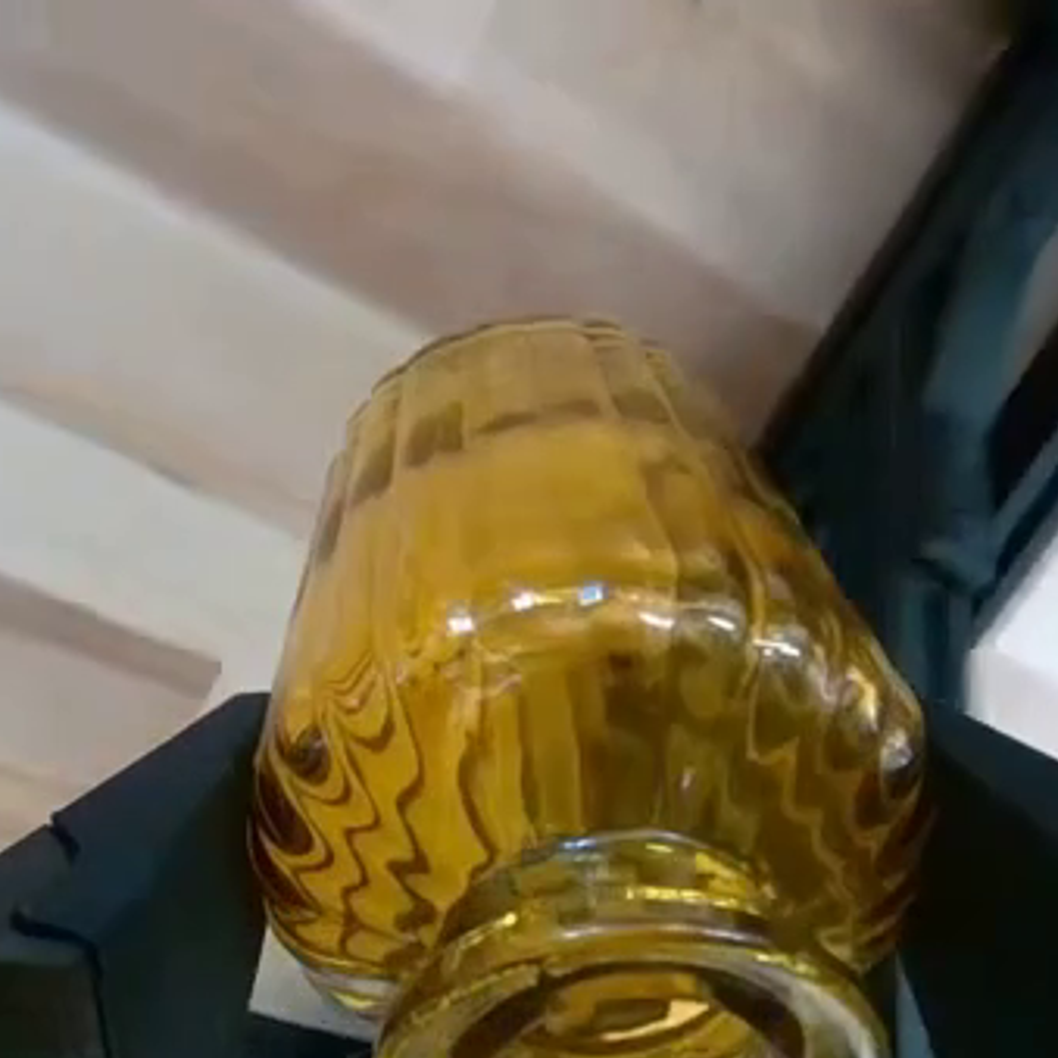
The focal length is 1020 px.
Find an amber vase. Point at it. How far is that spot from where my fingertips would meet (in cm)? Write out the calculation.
Where the fingertips would meet: at (566, 735), depth ≈ 10.9 cm
Amber vase: at (588, 750), depth ≈ 7.4 cm
Ahead = object depth - fingertip depth = 7.4 - 10.9 = -3.5 cm
Right of the fingertips ≈ -0.2 cm
Down from the fingertips ≈ -0.5 cm
Straight-line distance = sqrt(ahead^2 + right^2 + down^2) = sqrt((-3.5)^2 + (-0.2)^2 + (-0.5)^2) = 3.5 cm
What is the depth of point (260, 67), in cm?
19.2
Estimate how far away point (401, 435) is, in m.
0.11
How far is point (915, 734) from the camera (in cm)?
8.2
